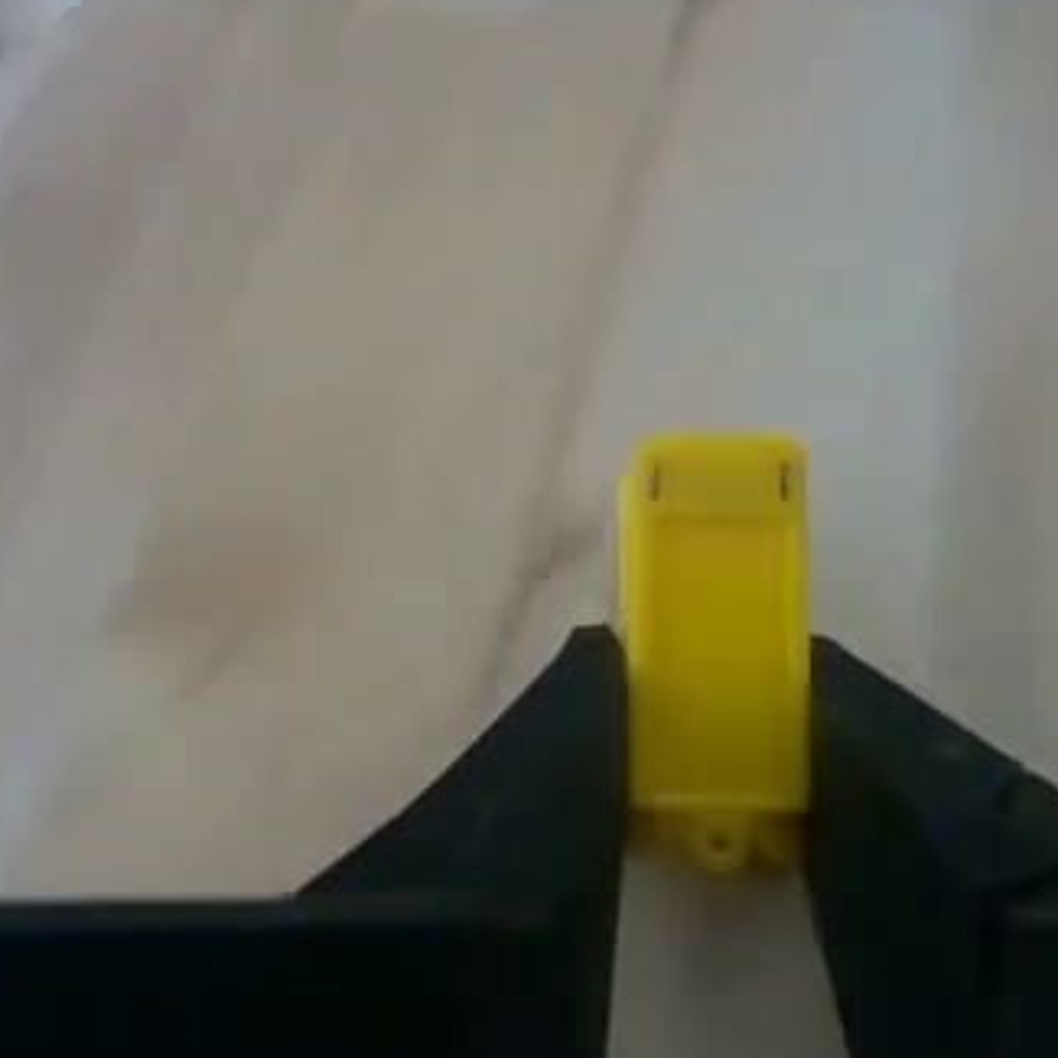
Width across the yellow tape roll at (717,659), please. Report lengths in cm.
1.7 cm
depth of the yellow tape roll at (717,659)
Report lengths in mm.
96 mm
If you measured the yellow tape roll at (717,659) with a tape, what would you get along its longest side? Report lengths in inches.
1.6 in
